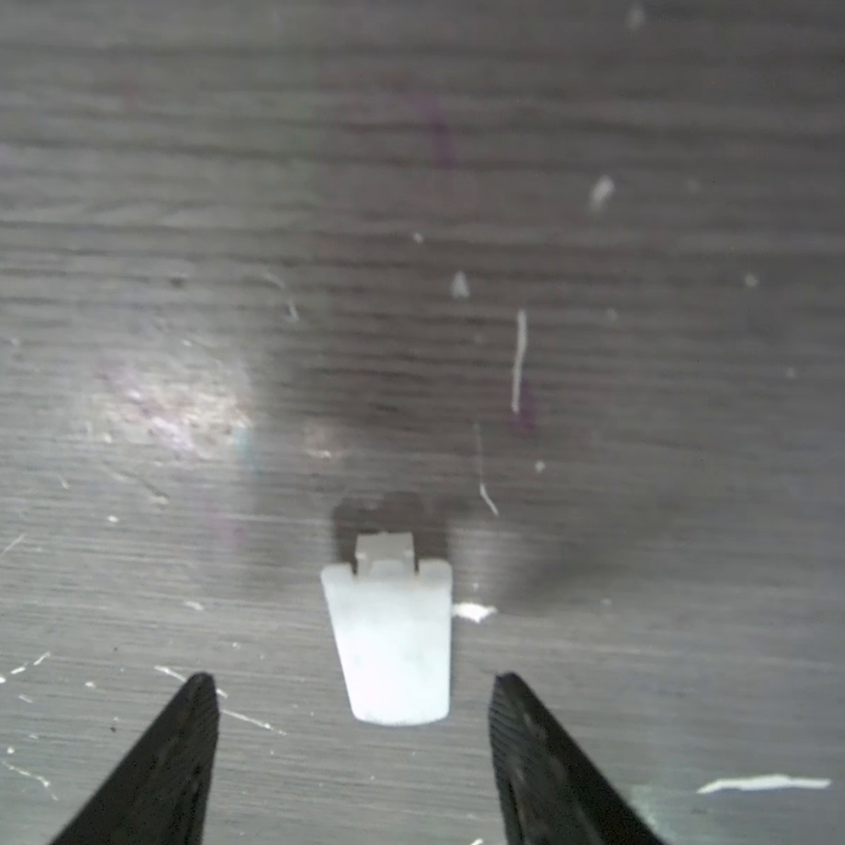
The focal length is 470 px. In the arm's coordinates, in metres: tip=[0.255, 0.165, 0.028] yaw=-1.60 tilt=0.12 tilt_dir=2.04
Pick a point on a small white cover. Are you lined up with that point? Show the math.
Small white cover: at (391, 643)
Spot straight below the gripper: (356, 641)
Error right in the image ≈ 0.007 m
Error up in the image ≈ -0.002 m
Image right, in the arm's axes = (cos(yaw), sin(yaw)) = (cos(-1.60), sin(-1.60)) = (-0.029, -1.000)
Image up, in the arm's axes = (-sin(yaw), cos(yaw)) = (1.000, -0.029)
Move = error right · image right + error up · image up = 0.007 · (-0.029, -1.000) + (-0.002) · (1.000, -0.029) = (-0.002, -0.007) m
New position = tip + move = (0.255, 0.165) + (-0.002, -0.007) = (0.253, 0.158) m
Length of the move = √((-0.002)² + (-0.007)²) = 0.007 m
Lined up (within 0.02 m)? 0.007 < 0.02, so yes
